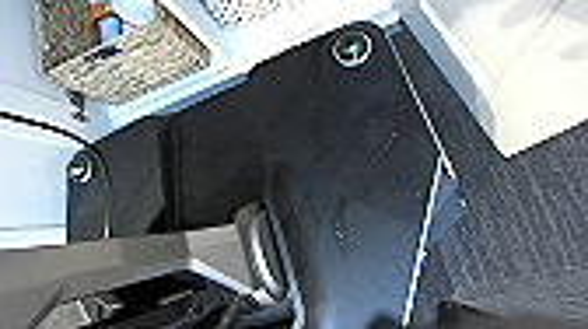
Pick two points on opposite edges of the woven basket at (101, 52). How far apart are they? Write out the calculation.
True span ≈ 36.7 cm
Endpoints: (42, 50), (207, 57)
Apparent span = √((207 - 42)² + (57 - 50)²) = 165 px
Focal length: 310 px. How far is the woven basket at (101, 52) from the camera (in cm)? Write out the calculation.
Distance = focal length × true span / apparent span = 310 × 36.7 / 165 = 69.0 cm
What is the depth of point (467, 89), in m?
0.56
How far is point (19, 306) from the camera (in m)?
0.14
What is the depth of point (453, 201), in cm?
41.2
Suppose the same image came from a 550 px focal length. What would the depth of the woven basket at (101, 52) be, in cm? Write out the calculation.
Distance = focal length × true span / apparent span = 550 × 36.7 / 165 = 122.3 cm
